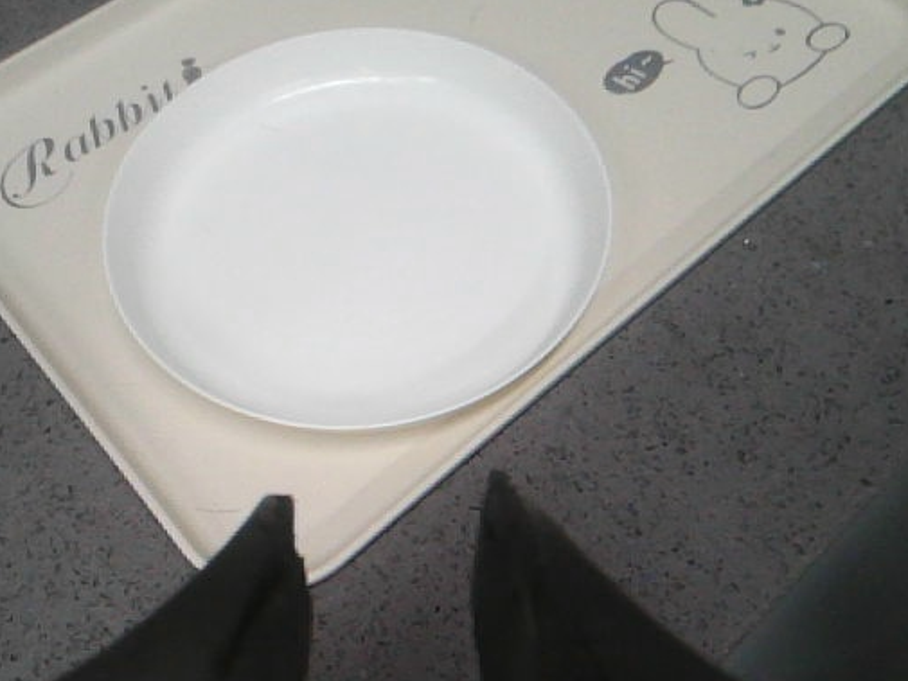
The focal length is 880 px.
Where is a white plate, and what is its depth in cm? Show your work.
Pixel: (358, 225)
Edges: (105, 229), (608, 229)
Size in the image = 608 - 105 = 503 px
Real size ≈ 18.2 cm
Depth = focal length × real size / size in the image = 880 × 18.2 / 503 = 31.8 cm
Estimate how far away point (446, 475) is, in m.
0.28
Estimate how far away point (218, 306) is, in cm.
32.3
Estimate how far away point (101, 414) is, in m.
0.30
